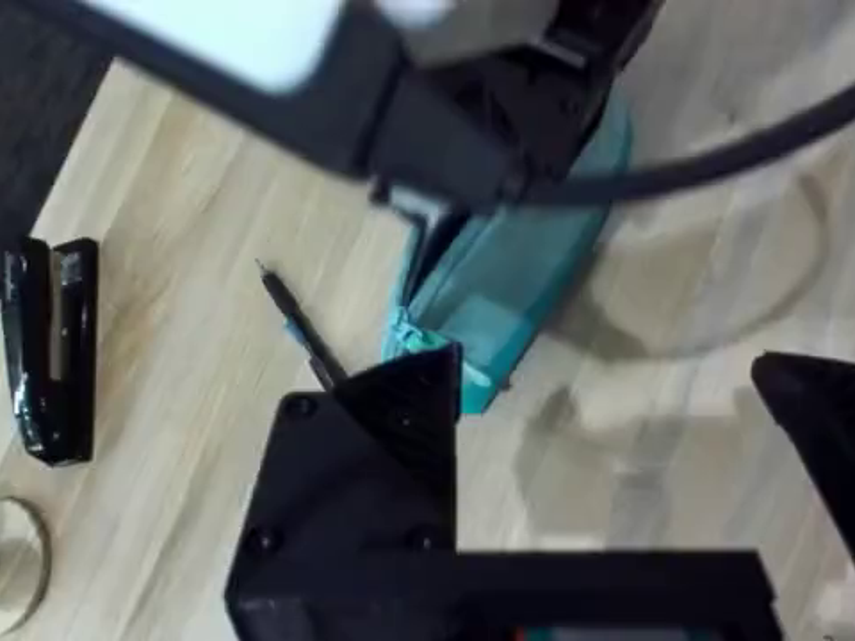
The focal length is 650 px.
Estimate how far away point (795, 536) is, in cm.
34.1
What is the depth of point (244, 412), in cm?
46.7
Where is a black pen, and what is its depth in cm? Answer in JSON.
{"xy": [298, 321], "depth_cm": 46.3}
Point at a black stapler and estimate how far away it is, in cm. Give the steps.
Location: (48, 348)
Opposite edges: (44, 461), (50, 248)
Apparent size = sqrt((50 - 44)^2 + (461 - 248)^2) = 213 px
Actual size ≈ 16.7 cm
Distance from the camera = focal length * actual size / apparent size = 650 * 16.7 / 213 = 51.0 cm
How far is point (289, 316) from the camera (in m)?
0.46
